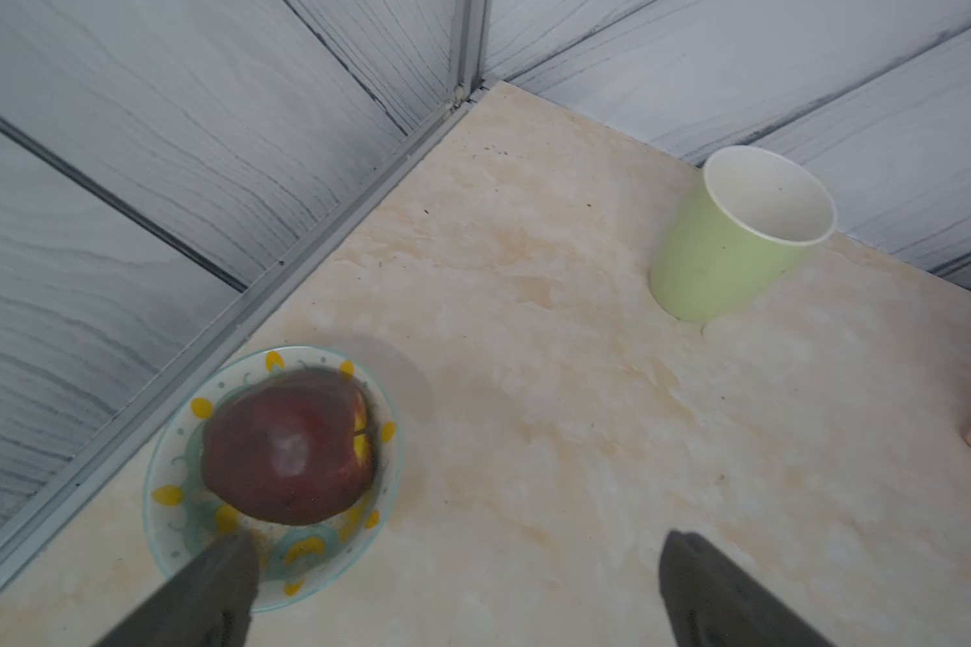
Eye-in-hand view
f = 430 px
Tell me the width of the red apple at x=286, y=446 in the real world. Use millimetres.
77 mm.
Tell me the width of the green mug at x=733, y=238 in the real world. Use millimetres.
74 mm.
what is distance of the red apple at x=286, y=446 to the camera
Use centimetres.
19.4 cm.
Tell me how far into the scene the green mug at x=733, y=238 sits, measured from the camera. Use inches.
9.9 in.
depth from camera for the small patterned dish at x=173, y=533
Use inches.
7.7 in.
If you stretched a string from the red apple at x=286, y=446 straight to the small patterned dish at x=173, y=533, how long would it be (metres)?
0.065 m.
